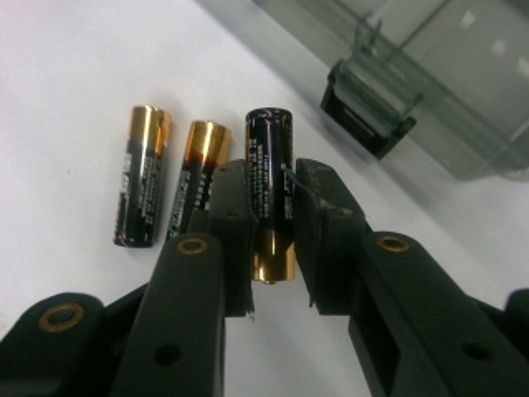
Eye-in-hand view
The range from the camera to the cylindrical battery at column 151, row 119 is twelve centimetres.
